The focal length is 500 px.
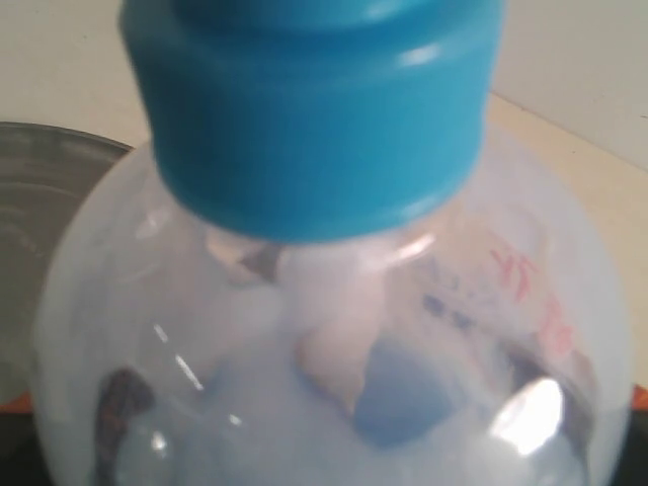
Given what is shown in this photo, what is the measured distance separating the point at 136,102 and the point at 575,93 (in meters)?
0.362

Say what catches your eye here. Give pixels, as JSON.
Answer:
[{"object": "bottle", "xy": [324, 334]}]

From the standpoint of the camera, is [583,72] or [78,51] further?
[583,72]

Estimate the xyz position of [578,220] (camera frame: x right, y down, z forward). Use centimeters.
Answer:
(19.2, -0.3, 37.7)

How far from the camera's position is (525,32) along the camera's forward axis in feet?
1.400

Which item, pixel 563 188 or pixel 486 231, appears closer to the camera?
pixel 486 231

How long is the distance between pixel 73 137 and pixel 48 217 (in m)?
0.051

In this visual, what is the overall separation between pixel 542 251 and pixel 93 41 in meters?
0.348

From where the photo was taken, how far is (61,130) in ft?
0.917

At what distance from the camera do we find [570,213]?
1.246ft

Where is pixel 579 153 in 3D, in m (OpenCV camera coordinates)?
(0.223, -0.062, 0.437)

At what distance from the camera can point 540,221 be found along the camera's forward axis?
0.365 m

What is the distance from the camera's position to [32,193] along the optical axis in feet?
0.856

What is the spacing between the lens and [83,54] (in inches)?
13.68

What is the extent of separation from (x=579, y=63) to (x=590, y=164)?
0.085 metres

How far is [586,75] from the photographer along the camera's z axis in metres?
0.426

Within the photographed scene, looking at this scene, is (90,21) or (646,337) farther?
(90,21)

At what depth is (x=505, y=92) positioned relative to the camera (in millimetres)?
467
